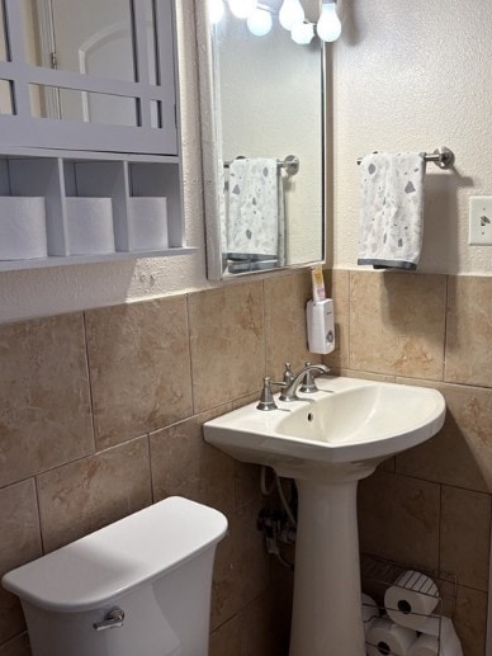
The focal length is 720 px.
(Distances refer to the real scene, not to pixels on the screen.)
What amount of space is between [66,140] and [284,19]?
0.83m

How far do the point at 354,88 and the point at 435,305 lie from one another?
24.7 inches

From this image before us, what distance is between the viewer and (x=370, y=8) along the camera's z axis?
192 centimetres

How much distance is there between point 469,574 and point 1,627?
126 cm

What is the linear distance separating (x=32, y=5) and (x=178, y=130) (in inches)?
13.0

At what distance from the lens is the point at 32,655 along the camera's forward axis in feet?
4.38

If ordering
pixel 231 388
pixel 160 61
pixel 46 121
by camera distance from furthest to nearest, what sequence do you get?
pixel 231 388 > pixel 160 61 > pixel 46 121

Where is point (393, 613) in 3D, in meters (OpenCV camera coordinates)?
(0.42, 0.82, 2.00)

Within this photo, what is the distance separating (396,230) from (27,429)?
103 centimetres

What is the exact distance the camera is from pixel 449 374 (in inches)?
75.4

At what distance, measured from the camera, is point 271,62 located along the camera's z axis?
186cm

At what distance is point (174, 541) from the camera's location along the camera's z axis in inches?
54.6

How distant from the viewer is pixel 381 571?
213cm

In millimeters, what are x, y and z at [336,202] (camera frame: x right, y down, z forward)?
(260, -356, 2065)

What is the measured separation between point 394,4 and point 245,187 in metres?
0.61

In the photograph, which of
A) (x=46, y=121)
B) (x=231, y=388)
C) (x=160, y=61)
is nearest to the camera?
(x=46, y=121)

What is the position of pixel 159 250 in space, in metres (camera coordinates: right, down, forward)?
(-0.16, -0.15, 1.39)

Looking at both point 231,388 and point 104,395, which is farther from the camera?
point 231,388

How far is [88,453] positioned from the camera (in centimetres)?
146

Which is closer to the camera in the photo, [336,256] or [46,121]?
[46,121]

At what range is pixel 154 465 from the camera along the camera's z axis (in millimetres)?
1610

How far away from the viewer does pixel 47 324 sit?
136 centimetres

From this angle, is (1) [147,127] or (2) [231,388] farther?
(2) [231,388]
